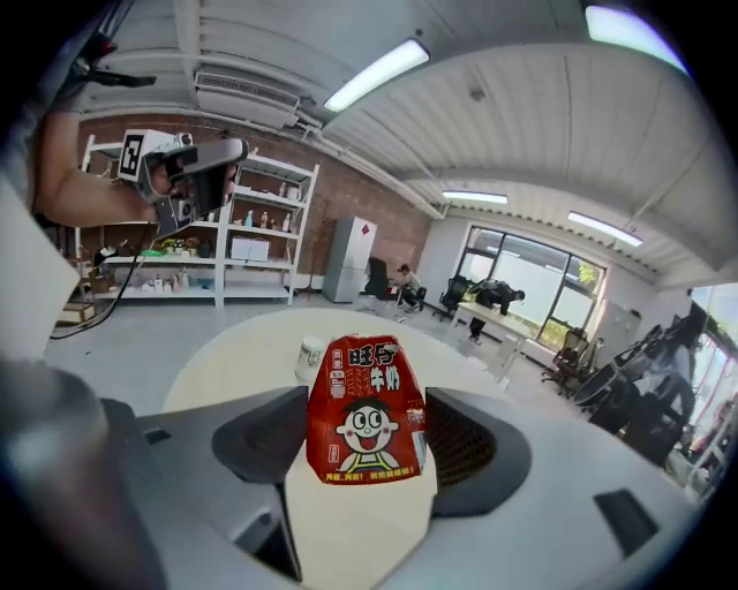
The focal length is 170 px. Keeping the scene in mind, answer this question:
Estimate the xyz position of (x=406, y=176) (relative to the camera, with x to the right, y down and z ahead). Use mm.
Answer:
(896, -2633, 3196)

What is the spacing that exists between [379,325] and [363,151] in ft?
11.762

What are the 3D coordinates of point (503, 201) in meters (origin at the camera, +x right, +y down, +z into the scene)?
(2.337, -1.676, 2.235)

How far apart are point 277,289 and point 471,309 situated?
2.974 metres

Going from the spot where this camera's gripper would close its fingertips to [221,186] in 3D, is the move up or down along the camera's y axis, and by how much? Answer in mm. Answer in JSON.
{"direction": "up", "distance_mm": 221}

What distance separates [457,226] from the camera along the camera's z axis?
4283 millimetres

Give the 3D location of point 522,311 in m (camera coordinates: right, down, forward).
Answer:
(3.764, 0.264, 3.293)

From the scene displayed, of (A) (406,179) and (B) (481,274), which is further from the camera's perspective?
(B) (481,274)

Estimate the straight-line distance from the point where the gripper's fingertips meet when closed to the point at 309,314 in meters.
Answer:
0.685

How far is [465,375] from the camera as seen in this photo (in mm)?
662

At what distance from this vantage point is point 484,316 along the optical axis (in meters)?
2.067

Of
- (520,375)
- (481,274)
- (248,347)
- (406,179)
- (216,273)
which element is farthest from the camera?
(481,274)

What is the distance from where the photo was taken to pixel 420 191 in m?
3.835

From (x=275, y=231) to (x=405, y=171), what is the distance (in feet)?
9.872

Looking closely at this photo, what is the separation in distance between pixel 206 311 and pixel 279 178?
2.163 m

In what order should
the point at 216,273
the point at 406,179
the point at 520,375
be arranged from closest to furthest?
the point at 216,273
the point at 520,375
the point at 406,179

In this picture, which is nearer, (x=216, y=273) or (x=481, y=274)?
(x=216, y=273)

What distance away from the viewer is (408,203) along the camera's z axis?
402.6cm

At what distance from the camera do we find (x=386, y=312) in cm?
354.7

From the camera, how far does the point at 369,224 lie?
300.6 cm

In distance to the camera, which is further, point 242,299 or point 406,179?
point 406,179

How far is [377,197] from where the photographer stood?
3455 millimetres

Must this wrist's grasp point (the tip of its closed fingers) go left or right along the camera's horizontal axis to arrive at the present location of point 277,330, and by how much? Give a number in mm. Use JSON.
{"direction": "left", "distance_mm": 303}

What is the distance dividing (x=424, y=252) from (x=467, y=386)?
502.4cm

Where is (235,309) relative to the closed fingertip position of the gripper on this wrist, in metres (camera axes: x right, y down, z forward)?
(-1.752, 0.067, 1.969)

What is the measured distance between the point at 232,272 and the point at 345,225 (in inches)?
81.52

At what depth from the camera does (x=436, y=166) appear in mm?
2669
